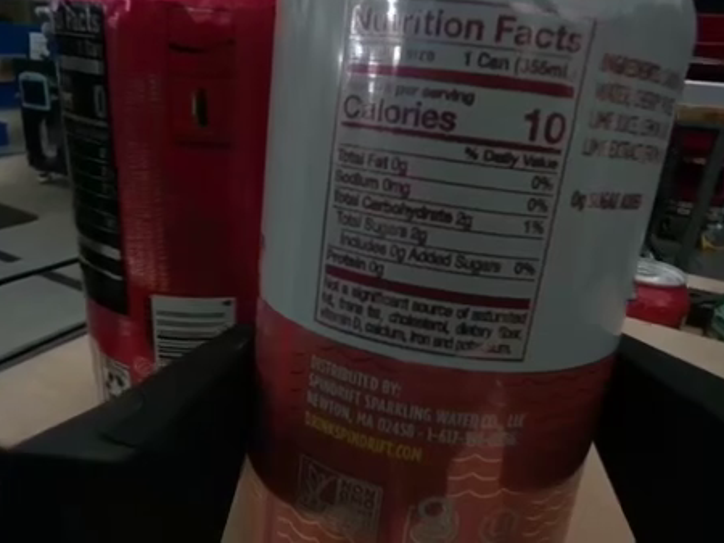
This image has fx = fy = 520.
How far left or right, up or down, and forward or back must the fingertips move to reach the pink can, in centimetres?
You'd move 0.2 centimetres right, 3.2 centimetres up and 3.1 centimetres back.

